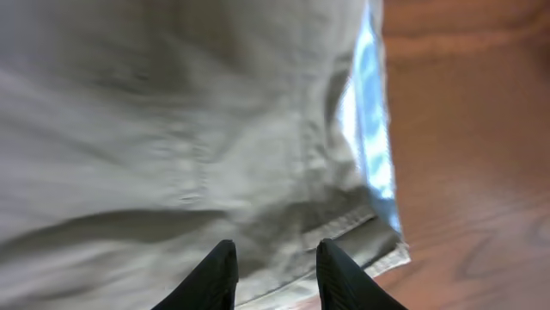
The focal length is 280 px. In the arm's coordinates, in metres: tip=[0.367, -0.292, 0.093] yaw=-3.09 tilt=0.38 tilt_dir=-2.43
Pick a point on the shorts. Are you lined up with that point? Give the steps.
Shorts: at (172, 129)
Where the gripper would land: (230, 172)
Error right in the image ≈ -0.035 m
Error up in the image ≈ 0.030 m
Image right, in the arm's axes = (cos(yaw), sin(yaw)) = (cos(-3.09), sin(-3.09)) = (-0.999, -0.052)
Image up, in the arm's axes = (-sin(yaw), cos(yaw)) = (0.052, -0.999)
Move = error right × image right + error up × image up = -0.035 × (-0.999, -0.052) + 0.030 × (0.052, -0.999) = (0.037, -0.028) m
Goal = tip + move = (0.367, -0.292) + (0.037, -0.028) = (0.404, -0.320) m
Distance to move = √(0.037² + (-0.028)²) = 0.046 m
Lined up (within 0.02 m)? 0.046 ≥ 0.02, so no
